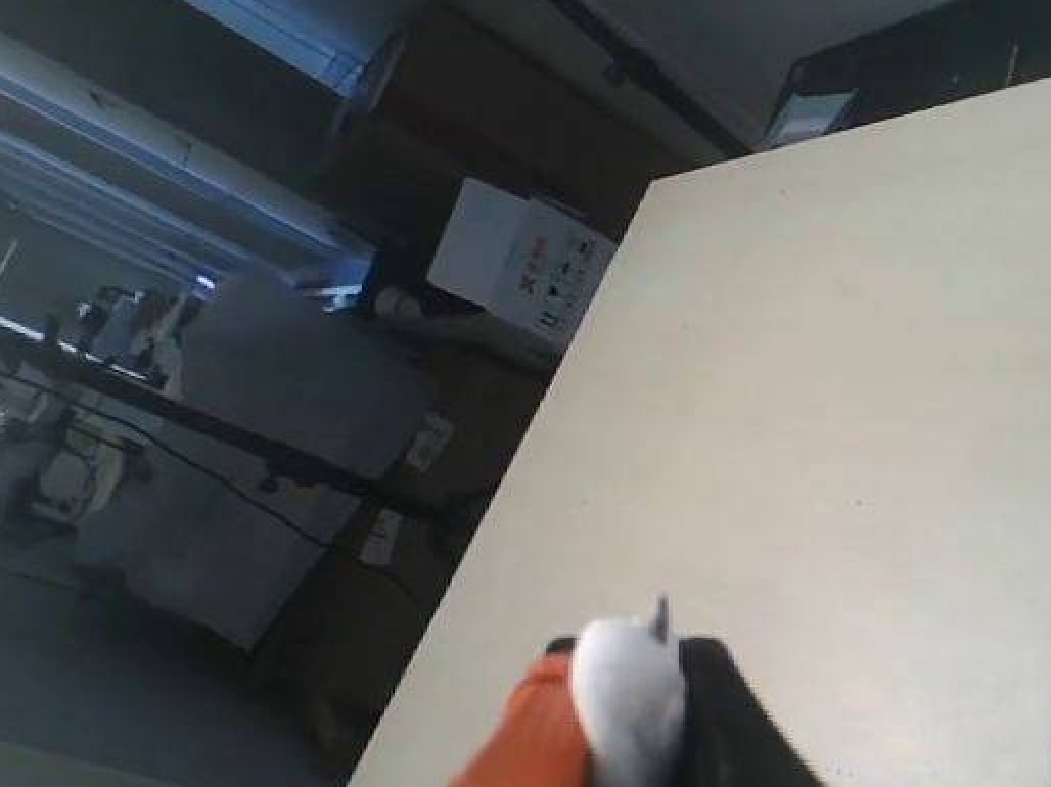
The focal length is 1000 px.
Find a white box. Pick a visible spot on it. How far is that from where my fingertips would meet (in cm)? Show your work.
Where the fingertips would meet: at (638, 704), depth ≈ 12.0 cm
White box: at (512, 256), depth ≈ 167.0 cm
Ahead = object depth - fingertip depth = 167.0 - 12.0 = 155.0 cm
Right of the fingertips ≈ -21.6 cm
Down from the fingertips ≈ -33.1 cm
Distance = sqrt(ahead^2 + right^2 + down^2) = sqrt(155.0^2 + (-21.6)^2 + (-33.1)^2) = 160.0 cm
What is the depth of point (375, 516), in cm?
186.4
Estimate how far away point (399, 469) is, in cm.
193.1
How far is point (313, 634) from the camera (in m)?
1.852
